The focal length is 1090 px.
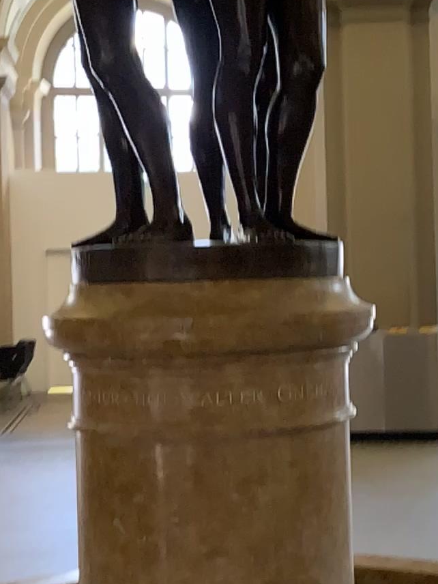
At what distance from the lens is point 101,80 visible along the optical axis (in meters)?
1.71

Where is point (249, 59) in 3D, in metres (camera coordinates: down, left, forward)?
(-0.35, -0.05, 1.63)

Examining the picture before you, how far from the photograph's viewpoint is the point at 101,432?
1.65m

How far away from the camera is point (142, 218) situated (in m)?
1.75

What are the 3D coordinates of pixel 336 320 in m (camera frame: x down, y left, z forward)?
(0.04, -0.18, 1.65)

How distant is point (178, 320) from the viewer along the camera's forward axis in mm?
1561

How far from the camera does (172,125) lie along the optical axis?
179 centimetres

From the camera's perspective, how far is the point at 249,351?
1595mm

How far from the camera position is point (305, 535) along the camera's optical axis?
1.65 meters

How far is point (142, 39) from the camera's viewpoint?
5.89 ft

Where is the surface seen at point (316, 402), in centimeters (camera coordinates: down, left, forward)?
(17, -15, 166)

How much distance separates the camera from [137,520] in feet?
5.34
